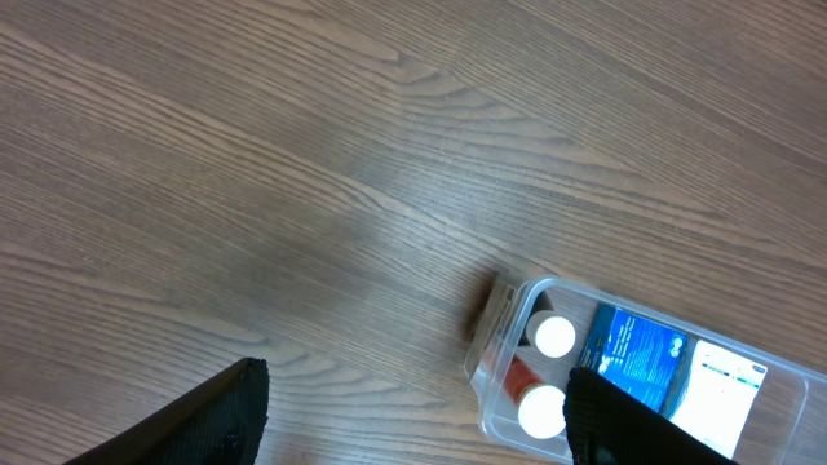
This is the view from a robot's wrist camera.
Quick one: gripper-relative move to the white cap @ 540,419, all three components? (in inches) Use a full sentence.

Your fingertips get to the white cap @ 540,419 if you move the hand 3.2 inches right, 6.1 inches down and 4.7 inches forward.

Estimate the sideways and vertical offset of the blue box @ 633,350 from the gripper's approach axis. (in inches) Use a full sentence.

The alignment correction needed for the blue box @ 633,350 in the gripper's frame is 8.1 inches right and 7.9 inches down.

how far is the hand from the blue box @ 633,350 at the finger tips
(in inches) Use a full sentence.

The separation between the fingertips and the blue box @ 633,350 measures 14.7 inches.

